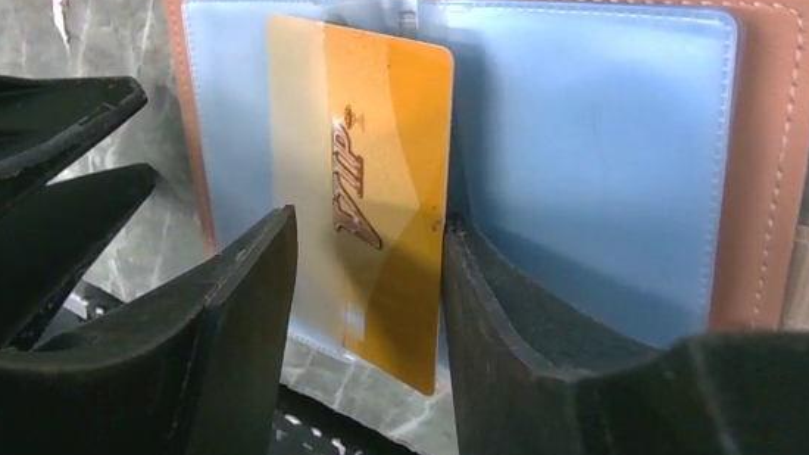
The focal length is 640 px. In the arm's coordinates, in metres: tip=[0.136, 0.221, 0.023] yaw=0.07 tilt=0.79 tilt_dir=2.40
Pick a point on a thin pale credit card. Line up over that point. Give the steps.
Thin pale credit card: pixel (359, 81)
Going straight down, the gripper lands at: (366, 224)
Error right in the picture ≈ -0.001 m
Error up in the picture ≈ 0.034 m
Picture right, in the arm's axes = (cos(yaw), sin(yaw)) = (cos(0.07), sin(0.07)) = (0.998, 0.070)
Picture up, in the arm's axes = (-sin(yaw), cos(yaw)) = (-0.070, 0.998)
Move = error right × picture right + error up × picture up = -0.001 × (0.998, 0.070) + 0.034 × (-0.070, 0.998) = (-0.003, 0.034) m
New position = tip + move = (0.136, 0.221) + (-0.003, 0.034) = (0.133, 0.255) m
Length of the move = √((-0.003)² + 0.034²) = 0.034 m
Already lined up (within 0.02 m)? 0.034 ≥ 0.02, so no
